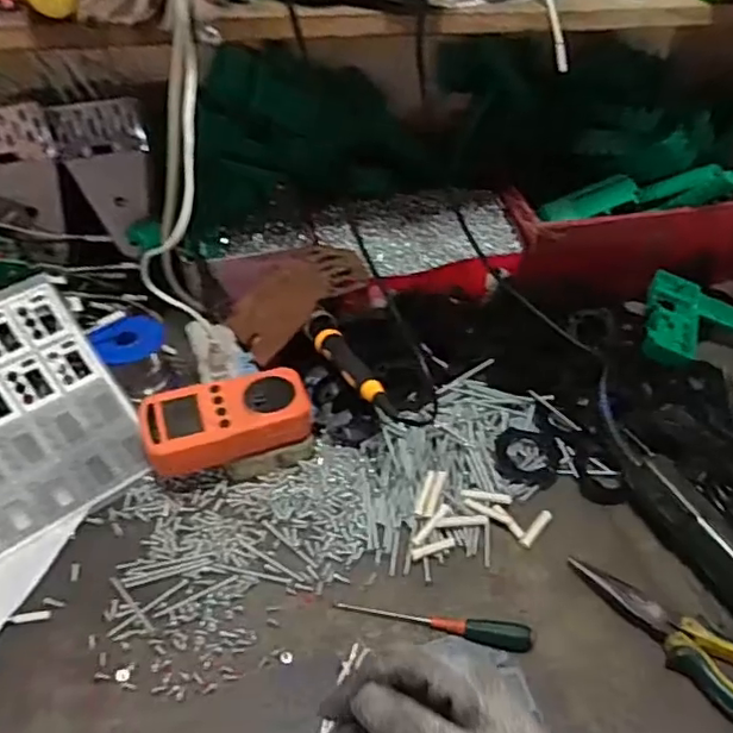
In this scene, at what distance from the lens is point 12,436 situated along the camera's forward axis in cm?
53.9

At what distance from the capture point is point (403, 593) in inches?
19.32

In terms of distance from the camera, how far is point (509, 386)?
62.4 centimetres

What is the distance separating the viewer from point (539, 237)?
66.1cm

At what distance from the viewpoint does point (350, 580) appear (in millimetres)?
500

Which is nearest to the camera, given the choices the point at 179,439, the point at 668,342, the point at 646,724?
the point at 646,724

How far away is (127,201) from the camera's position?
648 millimetres

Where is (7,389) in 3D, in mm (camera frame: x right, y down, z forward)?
(-273, 20, 546)

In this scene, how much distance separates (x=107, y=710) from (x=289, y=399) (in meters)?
0.252

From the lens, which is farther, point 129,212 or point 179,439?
point 129,212

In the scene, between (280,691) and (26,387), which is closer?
(280,691)

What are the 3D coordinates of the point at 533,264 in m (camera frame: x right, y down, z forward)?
(0.172, -0.103, 0.669)

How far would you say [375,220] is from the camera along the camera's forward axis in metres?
0.715

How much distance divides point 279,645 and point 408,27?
461 millimetres

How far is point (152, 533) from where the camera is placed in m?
0.531

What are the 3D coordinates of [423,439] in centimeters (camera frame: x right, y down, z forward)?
(5.1, 6.5, 58.0)

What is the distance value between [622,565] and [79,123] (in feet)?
1.934

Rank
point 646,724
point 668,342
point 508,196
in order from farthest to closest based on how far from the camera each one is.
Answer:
1. point 508,196
2. point 668,342
3. point 646,724

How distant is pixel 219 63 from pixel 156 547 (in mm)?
482

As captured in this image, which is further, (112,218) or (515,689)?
(112,218)

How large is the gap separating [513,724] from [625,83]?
2.188ft

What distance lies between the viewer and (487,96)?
2.570ft

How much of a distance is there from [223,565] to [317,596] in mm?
77
